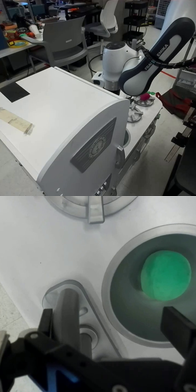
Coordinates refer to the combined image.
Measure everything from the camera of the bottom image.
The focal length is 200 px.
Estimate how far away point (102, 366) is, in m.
0.086
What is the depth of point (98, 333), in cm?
30.6
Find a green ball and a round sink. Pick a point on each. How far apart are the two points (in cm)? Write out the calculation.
Green ball: at (166, 274), depth ≈ 27.5 cm
Round sink: at (106, 291), depth ≈ 28.4 cm
Difference in the image plane ≈ 8.4 cm
Depth difference = 28.4 − 27.5 = 0.9 cm
Straight-line distance = √(difference in the image plane² + depth difference²) = √(8.4² + 0.9²) = 8.4 cm
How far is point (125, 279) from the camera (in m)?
0.286
